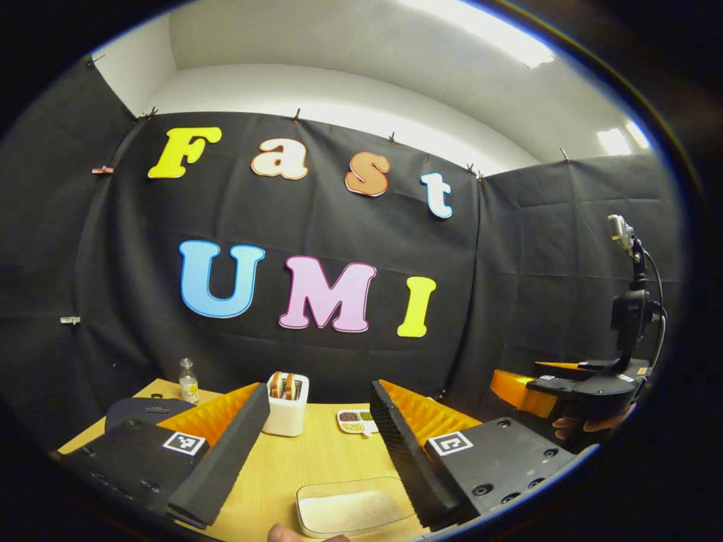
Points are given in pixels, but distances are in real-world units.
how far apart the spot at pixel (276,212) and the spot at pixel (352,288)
45.2 cm
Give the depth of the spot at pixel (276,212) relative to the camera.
88.3 cm
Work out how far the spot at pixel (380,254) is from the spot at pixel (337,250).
17.7 cm
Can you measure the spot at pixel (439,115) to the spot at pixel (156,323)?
235.9 cm
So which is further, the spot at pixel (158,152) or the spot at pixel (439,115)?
the spot at pixel (439,115)
